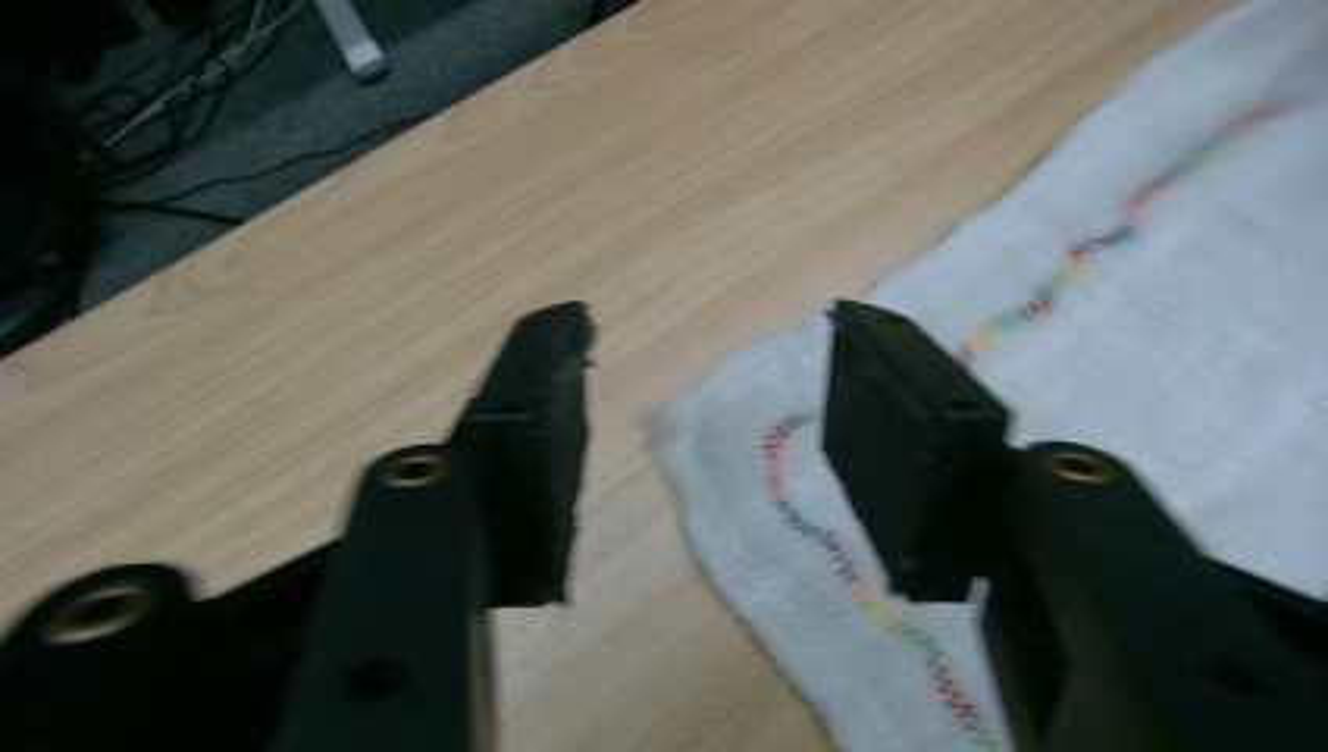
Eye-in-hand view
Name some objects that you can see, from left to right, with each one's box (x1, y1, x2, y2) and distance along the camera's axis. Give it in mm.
black cable: [88, 16, 288, 191], 1343 mm
white cloth: [651, 0, 1328, 752], 188 mm

